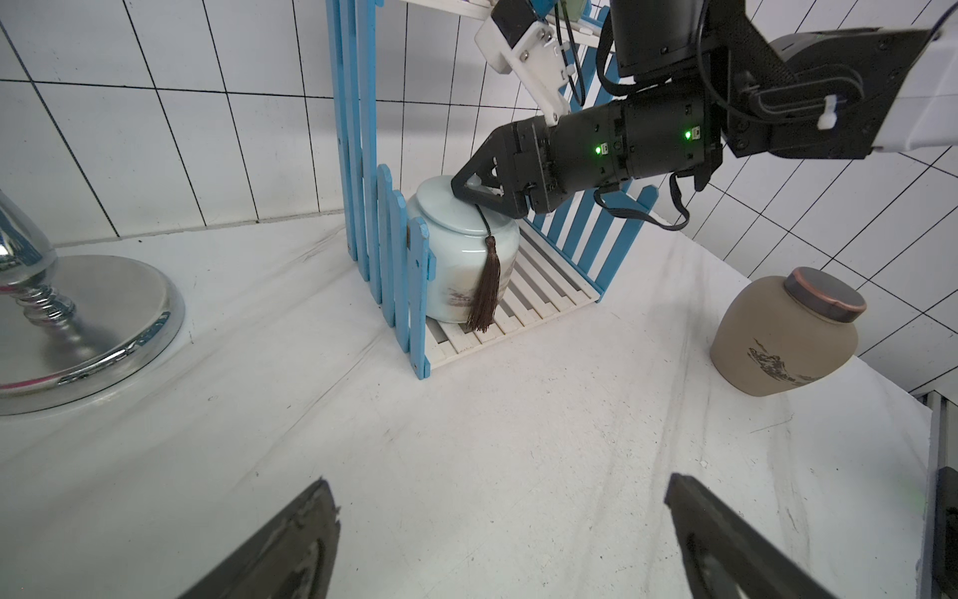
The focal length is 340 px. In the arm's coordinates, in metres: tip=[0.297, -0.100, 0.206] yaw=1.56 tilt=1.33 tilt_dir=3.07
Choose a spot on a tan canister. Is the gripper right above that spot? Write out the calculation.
Tan canister: pixel (782, 337)
Where the gripper would land: below the picture
Gap right in the picture: about 0.357 m
Gap up in the picture: about 0.220 m
Picture right, in the arm's axes = (cos(yaw), sin(yaw)) = (cos(1.56), sin(1.56)) = (0.011, 1.000)
Picture up, in the arm's axes = (-sin(yaw), cos(yaw)) = (-1.000, 0.011)
Move = gap right * picture right + gap up * picture up = 0.357 * (0.011, 1.000) + 0.220 * (-1.000, 0.011) = (-0.216, 0.359) m
New position = tip + move = (0.297, -0.100) + (-0.216, 0.359) = (0.081, 0.259) m
Distance to move = sqrt((-0.216)^2 + 0.359^2) = 0.419 m
Lined up (within 0.02 m)? 0.419 >= 0.02, so no
